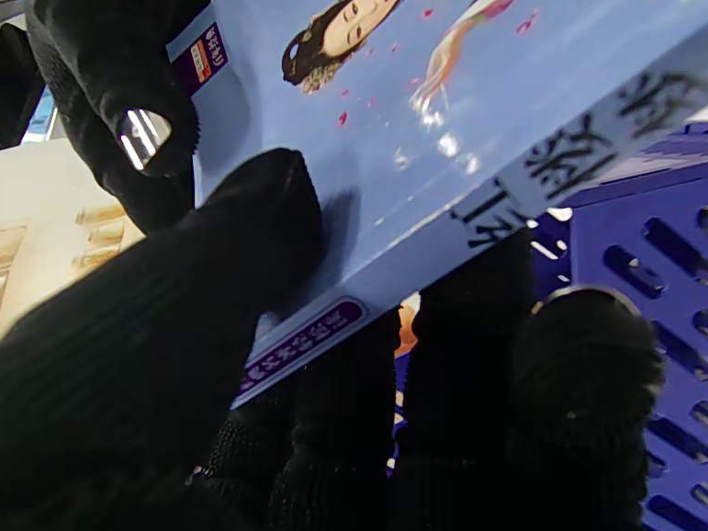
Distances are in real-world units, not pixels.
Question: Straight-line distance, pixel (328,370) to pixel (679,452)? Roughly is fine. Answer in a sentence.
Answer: The vector from pixel (328,370) to pixel (679,452) has a length of 9 in.

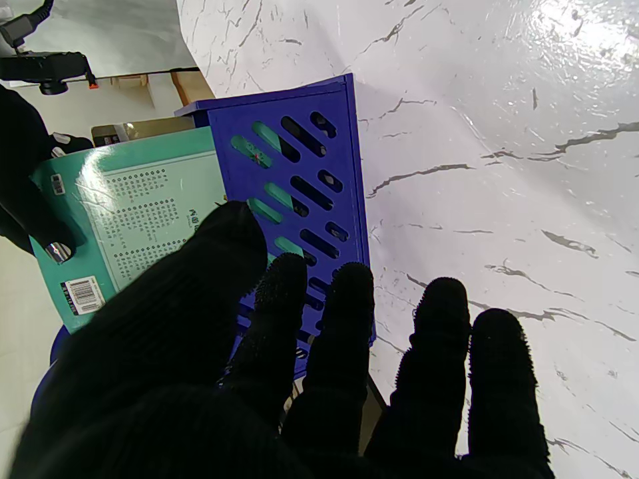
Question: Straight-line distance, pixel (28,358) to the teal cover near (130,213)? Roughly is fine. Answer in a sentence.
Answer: The vector from pixel (28,358) to the teal cover near (130,213) has a length of 18 in.

